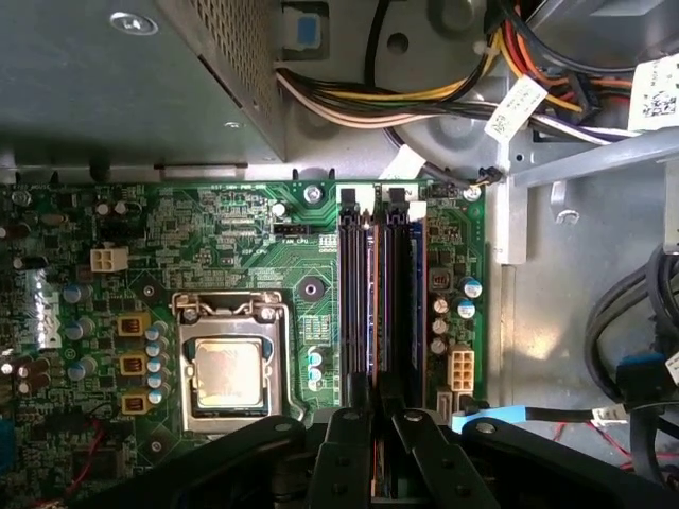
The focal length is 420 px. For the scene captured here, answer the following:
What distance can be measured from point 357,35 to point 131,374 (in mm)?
187

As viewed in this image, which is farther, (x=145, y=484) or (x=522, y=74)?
(x=522, y=74)

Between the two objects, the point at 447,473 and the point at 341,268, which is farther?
the point at 341,268

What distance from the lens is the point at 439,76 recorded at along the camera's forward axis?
19.6 cm

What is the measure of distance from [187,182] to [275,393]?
0.344ft

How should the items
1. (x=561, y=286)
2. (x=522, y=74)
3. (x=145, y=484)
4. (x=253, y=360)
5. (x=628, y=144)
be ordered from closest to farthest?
1. (x=145, y=484)
2. (x=628, y=144)
3. (x=522, y=74)
4. (x=253, y=360)
5. (x=561, y=286)

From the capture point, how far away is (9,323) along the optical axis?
0.19 m

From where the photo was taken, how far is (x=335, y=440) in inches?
4.01

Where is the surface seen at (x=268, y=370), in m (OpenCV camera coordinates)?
(-0.033, 0.051, 0.192)

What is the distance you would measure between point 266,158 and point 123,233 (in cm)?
7.5

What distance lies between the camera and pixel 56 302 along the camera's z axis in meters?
0.19

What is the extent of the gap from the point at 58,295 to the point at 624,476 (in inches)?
8.63

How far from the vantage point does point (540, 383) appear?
0.22m

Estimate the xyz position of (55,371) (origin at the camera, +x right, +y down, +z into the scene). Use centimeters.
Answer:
(-13.4, 5.3, 19.6)

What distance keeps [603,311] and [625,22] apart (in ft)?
0.42

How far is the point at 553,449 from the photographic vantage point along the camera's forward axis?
0.308ft

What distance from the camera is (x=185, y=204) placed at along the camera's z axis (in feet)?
0.62

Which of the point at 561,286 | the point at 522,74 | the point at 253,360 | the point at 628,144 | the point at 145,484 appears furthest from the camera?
the point at 561,286

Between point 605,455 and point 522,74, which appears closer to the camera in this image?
point 522,74

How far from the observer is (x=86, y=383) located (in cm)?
19.6

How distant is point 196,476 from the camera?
0.271 feet

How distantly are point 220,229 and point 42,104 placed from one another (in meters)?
0.10

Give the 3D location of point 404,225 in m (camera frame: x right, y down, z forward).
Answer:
(0.027, -0.014, 0.176)
